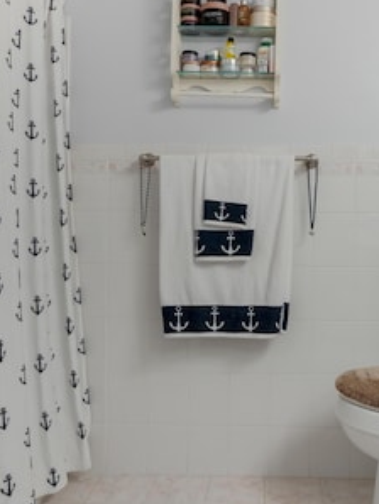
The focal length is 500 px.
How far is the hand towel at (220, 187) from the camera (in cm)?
168.7
